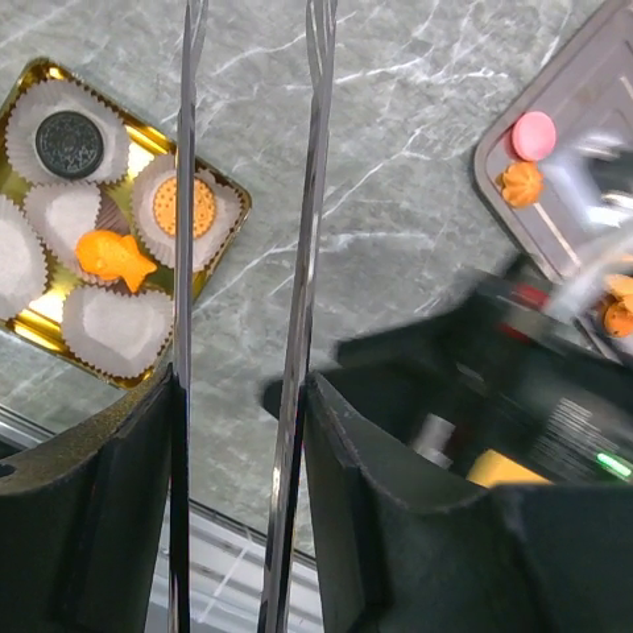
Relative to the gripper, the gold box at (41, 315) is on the left.
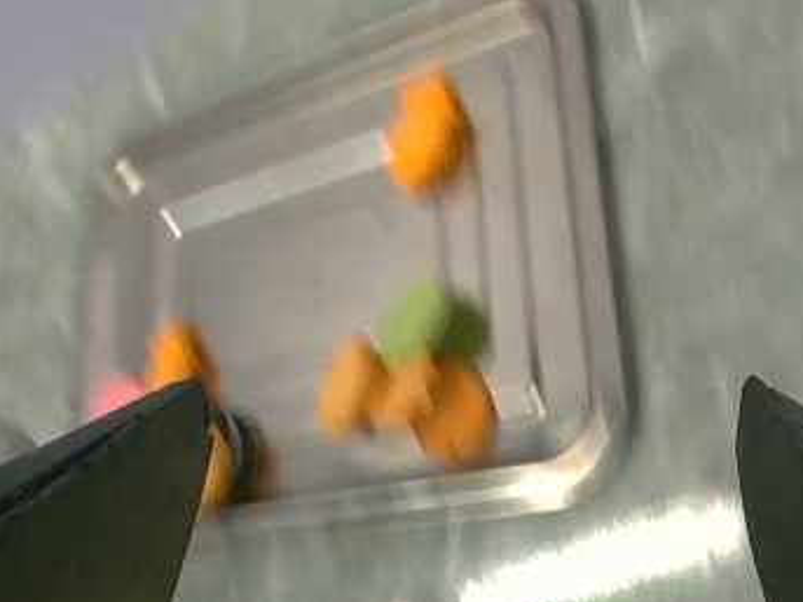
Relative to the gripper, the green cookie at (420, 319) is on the left.
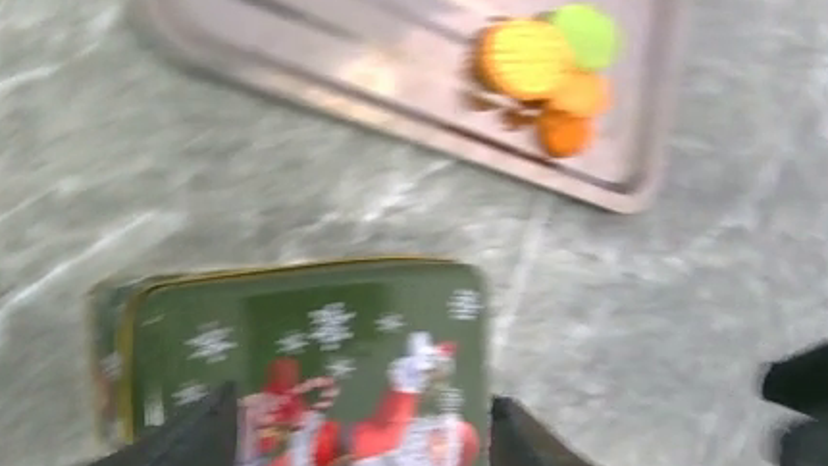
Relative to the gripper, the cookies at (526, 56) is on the right.
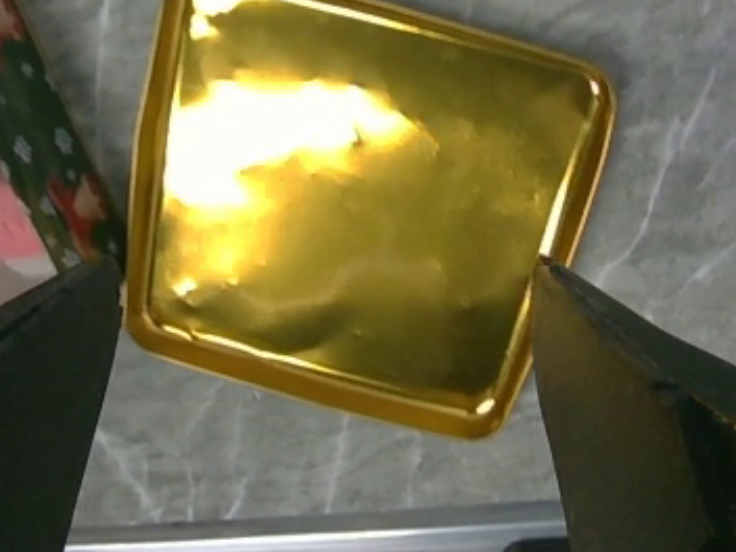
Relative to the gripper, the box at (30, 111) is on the left.
